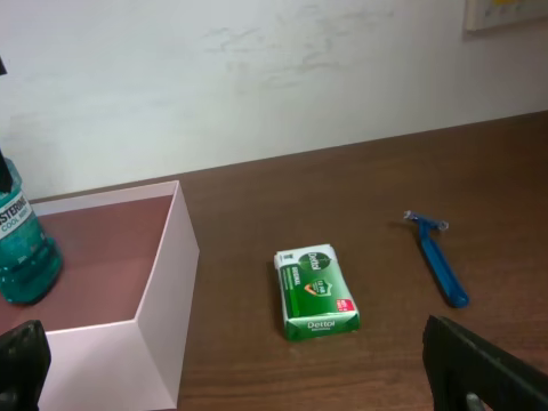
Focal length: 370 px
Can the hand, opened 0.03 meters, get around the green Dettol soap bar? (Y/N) N
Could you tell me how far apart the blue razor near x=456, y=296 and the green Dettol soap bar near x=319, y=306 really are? 0.111 meters
